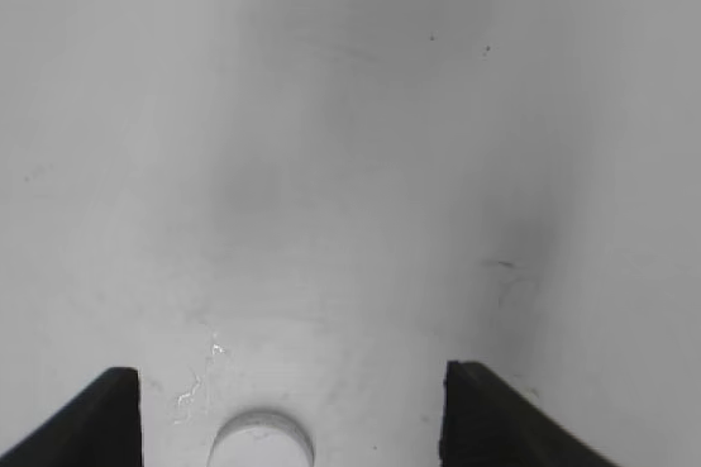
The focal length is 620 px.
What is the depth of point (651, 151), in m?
0.218
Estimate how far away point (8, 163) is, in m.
0.227
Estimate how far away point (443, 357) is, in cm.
23.2
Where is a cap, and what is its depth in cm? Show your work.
Pixel: (260, 461)
Endpoints: (206, 465), (313, 465)
Size in pixels = 313 − 206 = 107 px
Physical size ≈ 4.0 cm
Distance from the camera = focal length × physical size ÷ size in pixels = 620 × 4.0 ÷ 107 = 23.2 cm
